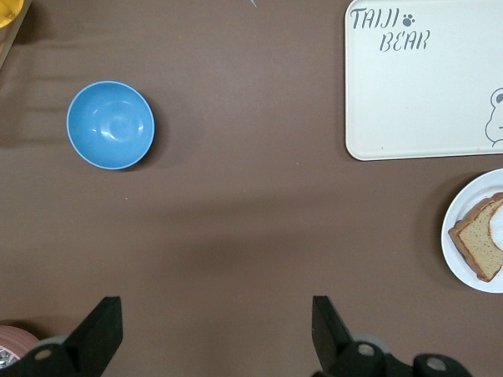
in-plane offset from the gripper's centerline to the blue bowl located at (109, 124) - 20.3 centimetres left, 12.2 centimetres up.
